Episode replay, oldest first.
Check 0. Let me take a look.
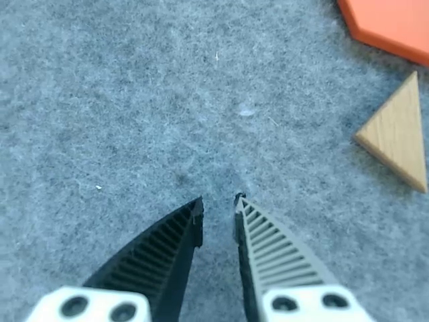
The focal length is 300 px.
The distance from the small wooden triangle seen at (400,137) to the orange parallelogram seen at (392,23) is 2 inches.
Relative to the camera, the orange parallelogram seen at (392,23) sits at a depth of 5 inches.
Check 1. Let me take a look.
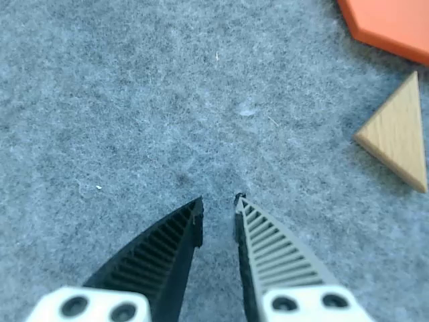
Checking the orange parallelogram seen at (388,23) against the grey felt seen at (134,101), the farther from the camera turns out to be the grey felt.
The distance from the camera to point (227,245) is 5 inches.
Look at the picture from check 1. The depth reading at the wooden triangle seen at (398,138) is 5 inches.
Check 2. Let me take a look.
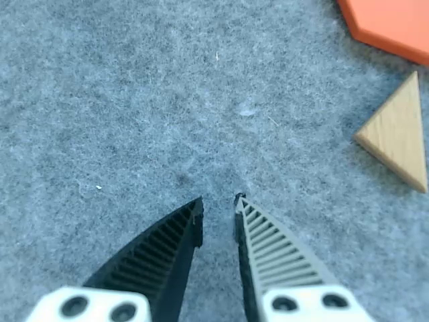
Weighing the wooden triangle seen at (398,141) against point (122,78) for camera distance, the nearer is the wooden triangle seen at (398,141).
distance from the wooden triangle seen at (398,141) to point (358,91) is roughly 1 inch
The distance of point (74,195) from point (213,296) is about 3 inches.
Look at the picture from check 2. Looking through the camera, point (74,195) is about 6 inches away.
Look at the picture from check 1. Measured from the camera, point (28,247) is 6 inches away.
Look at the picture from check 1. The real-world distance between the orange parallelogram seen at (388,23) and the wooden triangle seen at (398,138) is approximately 2 inches.
